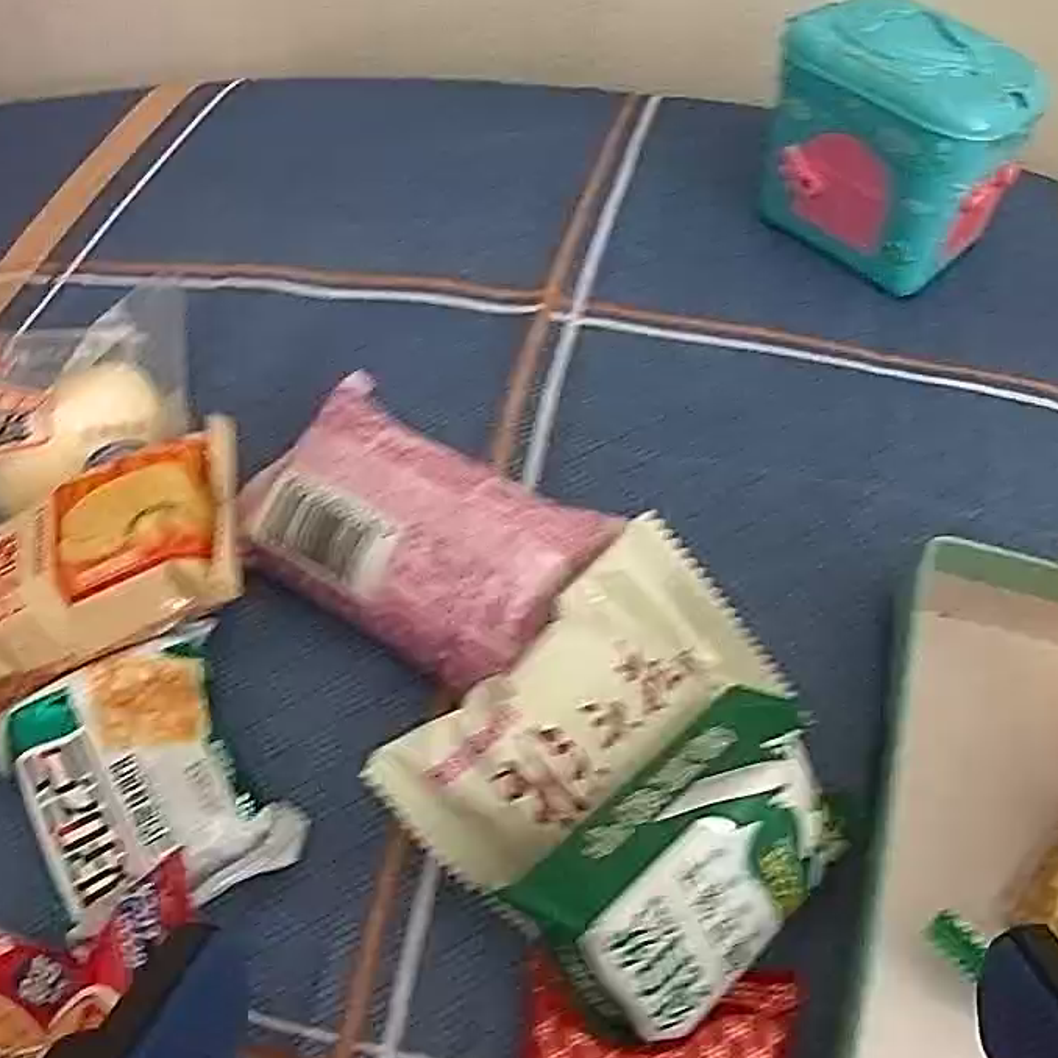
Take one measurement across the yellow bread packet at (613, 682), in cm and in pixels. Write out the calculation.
Actual span: about 8.9 cm
Opposite edges: (415, 837), (721, 599)
Span in pixels = sqrt((721 - 415)^2 + (837 - 599)^2) = 388 px
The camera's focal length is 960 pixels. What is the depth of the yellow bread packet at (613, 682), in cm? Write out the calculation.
Depth = focal length * actual span / span in pixels = 960 * 8.9 / 388 = 22.0 cm
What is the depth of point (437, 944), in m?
0.21
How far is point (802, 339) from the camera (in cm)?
29.6
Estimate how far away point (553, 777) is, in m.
0.20
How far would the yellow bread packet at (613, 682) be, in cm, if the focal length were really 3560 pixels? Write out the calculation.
Depth = focal length * actual span / span in pixels = 3560 * 8.9 / 388 = 81.7 cm
